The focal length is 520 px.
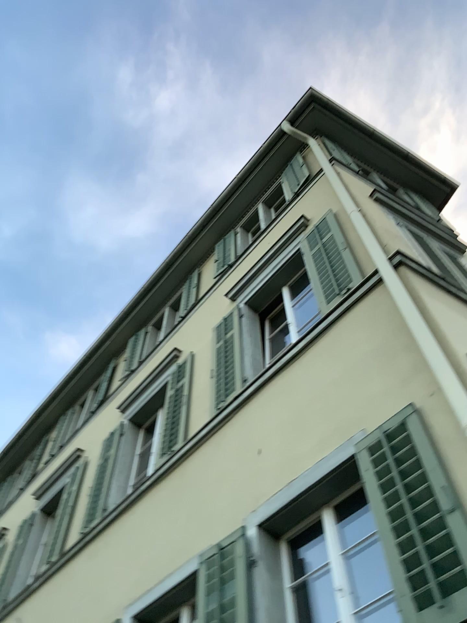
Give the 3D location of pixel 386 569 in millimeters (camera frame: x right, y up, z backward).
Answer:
(765, -1308, -2578)

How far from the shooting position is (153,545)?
14.5 feet

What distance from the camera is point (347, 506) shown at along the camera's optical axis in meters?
3.73

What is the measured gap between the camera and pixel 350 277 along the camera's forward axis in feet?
15.1

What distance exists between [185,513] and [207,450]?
0.64 metres

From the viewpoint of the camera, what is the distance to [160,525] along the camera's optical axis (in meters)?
4.52

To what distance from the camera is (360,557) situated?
12.9 feet

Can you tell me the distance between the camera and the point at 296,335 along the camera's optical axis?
15.5 feet

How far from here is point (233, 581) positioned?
132 inches

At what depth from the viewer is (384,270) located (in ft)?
13.4

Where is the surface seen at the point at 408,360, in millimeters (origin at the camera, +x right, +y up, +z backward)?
(1149, -355, -3389)

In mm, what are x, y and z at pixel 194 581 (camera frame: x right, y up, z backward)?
(-293, -2133, -4020)

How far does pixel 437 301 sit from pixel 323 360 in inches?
40.0

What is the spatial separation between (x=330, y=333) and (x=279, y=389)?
25.7 inches

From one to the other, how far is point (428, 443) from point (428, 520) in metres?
0.45

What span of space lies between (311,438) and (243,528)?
0.78 meters

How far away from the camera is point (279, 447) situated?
3.97 metres
